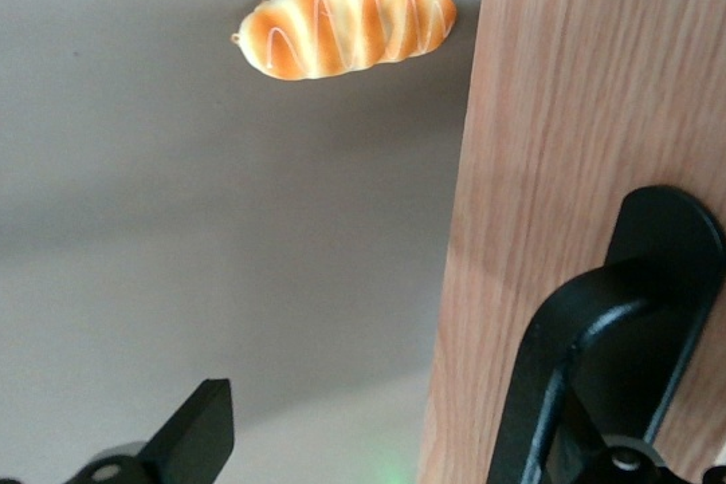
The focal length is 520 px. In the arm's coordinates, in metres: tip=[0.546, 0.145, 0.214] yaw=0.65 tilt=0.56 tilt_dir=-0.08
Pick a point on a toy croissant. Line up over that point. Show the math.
Toy croissant: pixel (342, 18)
Spot straight below the gripper: (254, 123)
Error right in the picture ≈ 0.053 m
Error up in the picture ≈ 0.066 m
Picture right, in the arm's axes = (cos(yaw), sin(yaw)) = (cos(0.65), sin(0.65)) = (0.796, 0.605)
Picture up, in the arm's axes = (-sin(yaw), cos(yaw)) = (-0.605, 0.796)
Move = error right × picture right + error up × picture up = 0.053 × (0.796, 0.605) + 0.066 × (-0.605, 0.796) = (0.002, 0.085) m
Target = tip + move = (0.546, 0.145) + (0.002, 0.085) = (0.548, 0.230) m
Length of the move = √(0.002² + 0.085²) = 0.085 m
Lined up to begin with (within 0.02 m)? 0.085 ≥ 0.02, so no
